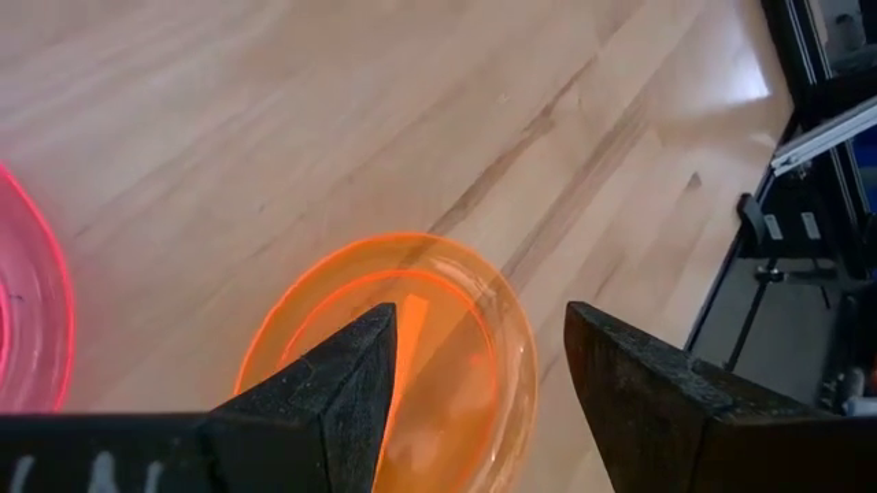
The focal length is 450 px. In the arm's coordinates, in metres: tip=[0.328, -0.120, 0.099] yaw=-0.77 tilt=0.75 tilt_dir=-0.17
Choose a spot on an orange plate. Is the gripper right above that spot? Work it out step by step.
Orange plate: pixel (410, 358)
Spot straight below the gripper: (324, 305)
Offset right in the picture ≈ 0.043 m
Offset up in the picture ≈ -0.028 m
Picture right, in the arm's axes = (cos(yaw), sin(yaw)) = (cos(-0.77), sin(-0.77)) = (0.718, -0.696)
Picture up, in the arm's axes = (-sin(yaw), cos(yaw)) = (0.696, 0.718)
Move = offset right × picture right + offset up × picture up = 0.043 × (0.718, -0.696) + (-0.028) × (0.696, 0.718) = (0.011, -0.050) m
New position = tip + move = (0.328, -0.120) + (0.011, -0.050) = (0.339, -0.170) m
Length of the move = √(0.011² + (-0.050)²) = 0.051 m
Lined up (within 0.02 m)? 0.051 ≥ 0.02, so no
